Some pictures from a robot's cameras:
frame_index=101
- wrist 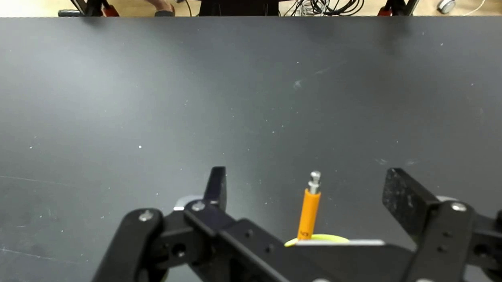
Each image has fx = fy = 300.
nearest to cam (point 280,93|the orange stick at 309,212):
orange stick at 309,212
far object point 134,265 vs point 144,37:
point 144,37
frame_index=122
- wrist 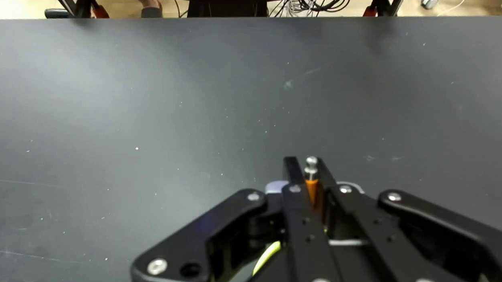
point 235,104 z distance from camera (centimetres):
35.0
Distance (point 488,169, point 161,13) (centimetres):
158.8
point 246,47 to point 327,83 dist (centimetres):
11.8
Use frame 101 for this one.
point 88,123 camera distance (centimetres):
33.4
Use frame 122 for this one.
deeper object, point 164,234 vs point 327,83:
point 327,83
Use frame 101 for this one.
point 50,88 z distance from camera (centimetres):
36.1
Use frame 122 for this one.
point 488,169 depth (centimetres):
30.9
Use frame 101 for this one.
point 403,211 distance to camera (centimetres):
14.0
